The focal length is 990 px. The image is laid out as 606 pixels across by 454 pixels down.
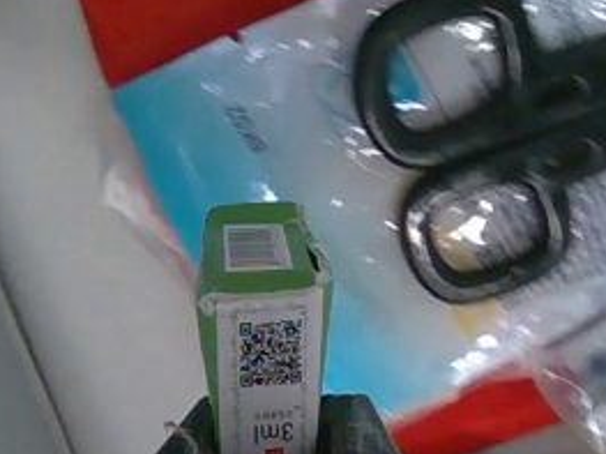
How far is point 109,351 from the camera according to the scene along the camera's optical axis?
0.232 metres

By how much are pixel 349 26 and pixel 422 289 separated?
55mm

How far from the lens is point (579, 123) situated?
0.174m

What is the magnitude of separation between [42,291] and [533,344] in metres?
0.109

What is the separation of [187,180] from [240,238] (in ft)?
0.214

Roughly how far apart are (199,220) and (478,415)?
89 millimetres

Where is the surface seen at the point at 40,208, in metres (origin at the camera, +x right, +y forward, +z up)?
(-0.056, 0.216, 0.004)

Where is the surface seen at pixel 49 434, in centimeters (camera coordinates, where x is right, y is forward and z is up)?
(-5.5, 21.8, -4.6)

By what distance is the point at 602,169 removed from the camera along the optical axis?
0.180m

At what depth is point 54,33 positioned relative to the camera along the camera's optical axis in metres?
0.199

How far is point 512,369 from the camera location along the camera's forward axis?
0.731 ft

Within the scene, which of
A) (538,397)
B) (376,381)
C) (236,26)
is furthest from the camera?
(538,397)

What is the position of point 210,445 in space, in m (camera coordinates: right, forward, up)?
(-0.011, 0.121, -0.027)

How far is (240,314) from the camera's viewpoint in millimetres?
107

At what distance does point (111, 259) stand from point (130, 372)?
2.9 cm

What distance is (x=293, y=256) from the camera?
115mm

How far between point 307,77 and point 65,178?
0.224 ft

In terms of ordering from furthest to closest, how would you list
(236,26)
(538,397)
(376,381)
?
(538,397) → (376,381) → (236,26)

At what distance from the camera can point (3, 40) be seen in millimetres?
198

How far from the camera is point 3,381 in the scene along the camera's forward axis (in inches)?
7.72

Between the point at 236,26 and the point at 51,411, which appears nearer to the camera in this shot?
the point at 236,26

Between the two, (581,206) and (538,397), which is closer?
(581,206)
